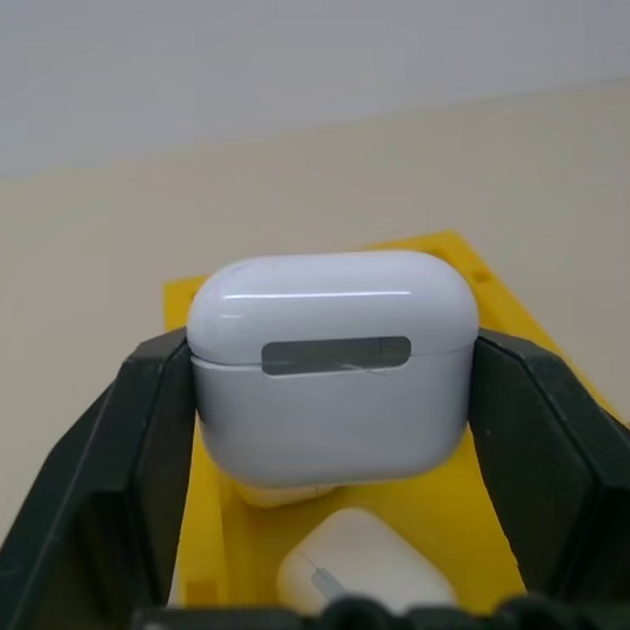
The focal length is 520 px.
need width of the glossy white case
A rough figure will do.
2 inches
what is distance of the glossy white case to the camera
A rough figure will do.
3 inches
